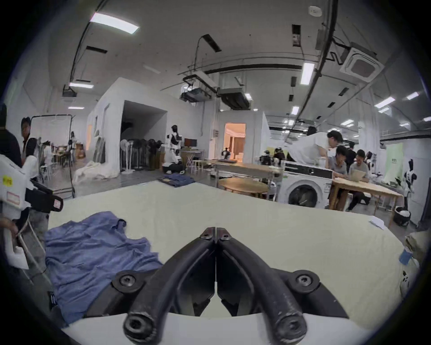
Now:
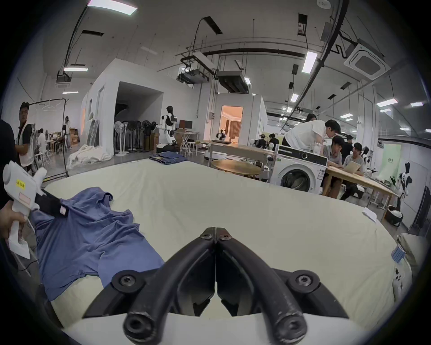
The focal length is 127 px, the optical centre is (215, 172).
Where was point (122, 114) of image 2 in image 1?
[127, 133]
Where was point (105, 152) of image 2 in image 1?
[112, 169]
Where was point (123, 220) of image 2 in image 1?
[140, 248]
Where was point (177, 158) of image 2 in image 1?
[185, 180]
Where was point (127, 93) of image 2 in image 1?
[132, 111]
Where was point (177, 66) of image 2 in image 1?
[180, 85]
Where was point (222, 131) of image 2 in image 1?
[227, 149]
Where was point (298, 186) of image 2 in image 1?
[306, 200]
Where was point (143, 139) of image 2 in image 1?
[148, 157]
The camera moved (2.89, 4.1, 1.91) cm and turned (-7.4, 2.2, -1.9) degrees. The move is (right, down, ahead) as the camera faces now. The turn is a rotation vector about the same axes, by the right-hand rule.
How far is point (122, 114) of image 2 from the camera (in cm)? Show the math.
Match in image 1: (127, 133)
Lens distortion: too large to triangulate
Depth by eye ≈ 439.6 cm
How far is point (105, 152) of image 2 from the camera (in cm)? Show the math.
Match in image 1: (112, 169)
Lens distortion: too large to triangulate
Depth by eye ≈ 279.0 cm
